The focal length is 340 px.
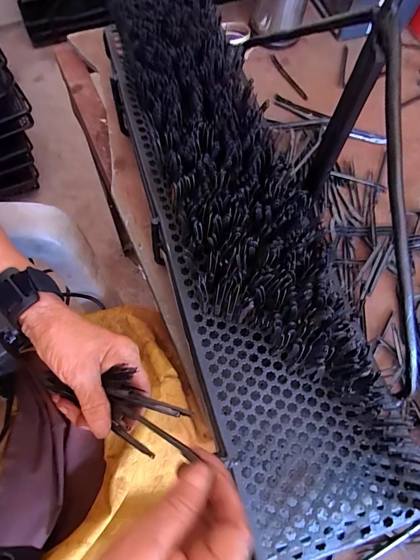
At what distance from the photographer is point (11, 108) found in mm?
907

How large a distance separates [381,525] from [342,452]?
0.174 feet

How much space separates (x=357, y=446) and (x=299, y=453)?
4.6 centimetres

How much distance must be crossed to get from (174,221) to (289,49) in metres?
0.418

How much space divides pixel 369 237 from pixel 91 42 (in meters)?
0.488

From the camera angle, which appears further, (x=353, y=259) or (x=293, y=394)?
(x=353, y=259)

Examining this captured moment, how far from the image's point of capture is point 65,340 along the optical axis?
0.817ft

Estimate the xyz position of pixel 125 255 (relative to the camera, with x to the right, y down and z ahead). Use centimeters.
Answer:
(-25.7, -5.6, 102.2)

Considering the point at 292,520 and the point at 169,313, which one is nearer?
the point at 292,520

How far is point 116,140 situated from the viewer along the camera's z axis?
497mm

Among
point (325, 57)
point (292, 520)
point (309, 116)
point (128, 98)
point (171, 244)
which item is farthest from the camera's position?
point (325, 57)

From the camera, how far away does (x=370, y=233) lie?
1.451 feet

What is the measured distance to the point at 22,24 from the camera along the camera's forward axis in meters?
1.332

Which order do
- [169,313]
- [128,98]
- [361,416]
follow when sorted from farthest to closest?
[128,98] > [169,313] > [361,416]

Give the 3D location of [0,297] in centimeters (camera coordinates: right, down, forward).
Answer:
(-16.5, 1.8, 25.7)

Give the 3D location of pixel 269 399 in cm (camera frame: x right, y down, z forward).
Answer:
(4.8, 10.1, 26.6)

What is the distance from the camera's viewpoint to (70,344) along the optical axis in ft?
0.815

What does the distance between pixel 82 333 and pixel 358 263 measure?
1.086 ft

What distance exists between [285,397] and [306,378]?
0.97 inches

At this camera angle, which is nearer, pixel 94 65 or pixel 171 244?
pixel 171 244

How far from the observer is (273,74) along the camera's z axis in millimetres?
575

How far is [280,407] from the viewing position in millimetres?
263

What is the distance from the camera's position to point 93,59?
549 millimetres
